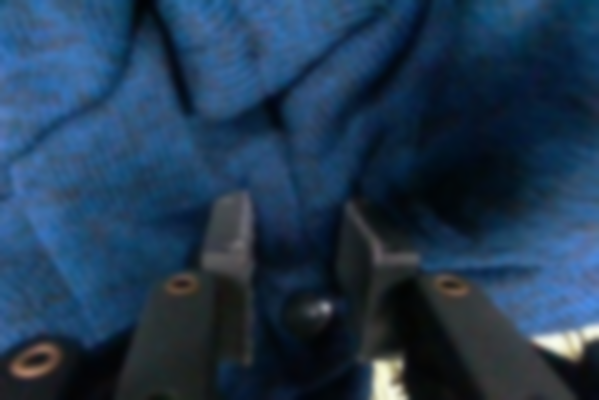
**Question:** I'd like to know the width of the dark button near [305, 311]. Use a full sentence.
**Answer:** Side to side, the width of the dark button near [305, 311] is about 1.3 cm.

